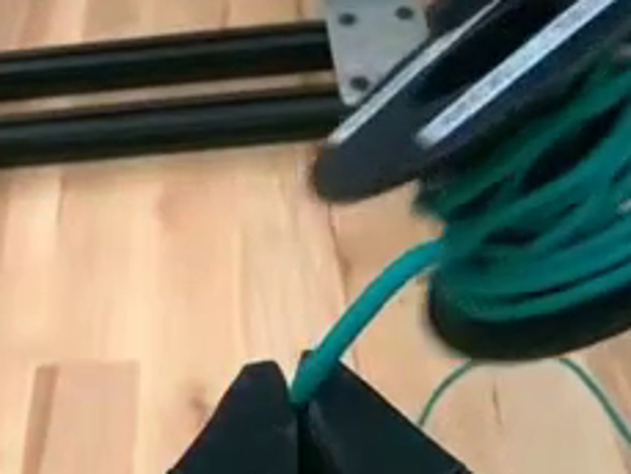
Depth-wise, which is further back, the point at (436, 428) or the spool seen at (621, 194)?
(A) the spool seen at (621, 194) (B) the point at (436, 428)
(B) the point at (436, 428)
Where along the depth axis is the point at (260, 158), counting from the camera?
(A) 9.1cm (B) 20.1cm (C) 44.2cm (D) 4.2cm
(C) 44.2cm
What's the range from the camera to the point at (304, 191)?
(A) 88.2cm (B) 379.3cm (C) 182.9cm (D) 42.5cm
(D) 42.5cm
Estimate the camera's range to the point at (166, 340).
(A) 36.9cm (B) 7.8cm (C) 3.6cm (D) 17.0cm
(A) 36.9cm
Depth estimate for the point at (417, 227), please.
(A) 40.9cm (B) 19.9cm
(A) 40.9cm
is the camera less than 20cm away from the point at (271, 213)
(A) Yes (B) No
(B) No
